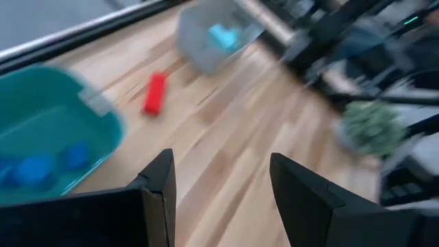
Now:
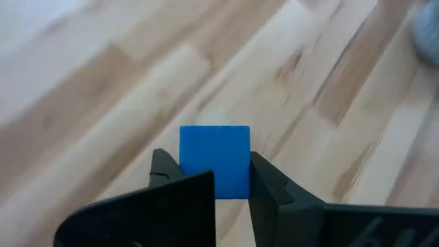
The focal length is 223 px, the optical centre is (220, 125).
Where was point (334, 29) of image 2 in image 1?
[304, 137]
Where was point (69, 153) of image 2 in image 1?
[215, 202]
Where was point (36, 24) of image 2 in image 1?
[190, 142]
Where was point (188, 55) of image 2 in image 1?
[250, 154]
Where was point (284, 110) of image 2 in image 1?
hidden
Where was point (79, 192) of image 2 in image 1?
[222, 220]
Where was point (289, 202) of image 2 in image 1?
on the gripper
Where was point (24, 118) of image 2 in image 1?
[195, 187]
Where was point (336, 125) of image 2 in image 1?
hidden
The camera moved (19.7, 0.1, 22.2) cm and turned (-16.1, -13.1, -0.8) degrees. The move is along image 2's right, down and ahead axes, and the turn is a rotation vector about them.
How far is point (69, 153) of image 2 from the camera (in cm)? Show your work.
In image 1: (215, 202)
Lens distortion: small
With the camera's turn undone = (215, 202) rotated by (16.1, 13.1, 0.8) degrees = (265, 137)
Shift in x = 265 - 69 = 196 px
Pixels from centre = 265 - 220 = 45 px
Depth = (focal length * move right - pixels from centre * move ahead) / shift = (223 * 19.7 - 45 * 22.2) / 196 = (4393.1 - 999) / 196 = 3394.1 / 196 = 17.3 cm
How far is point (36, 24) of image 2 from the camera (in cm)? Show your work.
In image 1: (190, 142)
Lens distortion: small
With the camera's turn undone = (190, 142) rotated by (16.1, 13.1, 0.8) degrees = (242, 78)
Shift in x = 242 - 36 = 206 px
Pixels from centre = 242 - 220 = 22 px
Depth = (focal length * move right - pixels from centre * move ahead) / shift = (223 * 19.7 - 22 * 22.2) / 206 = (4393.1 - 488.4) / 206 = 3904.7 / 206 = 19.0 cm
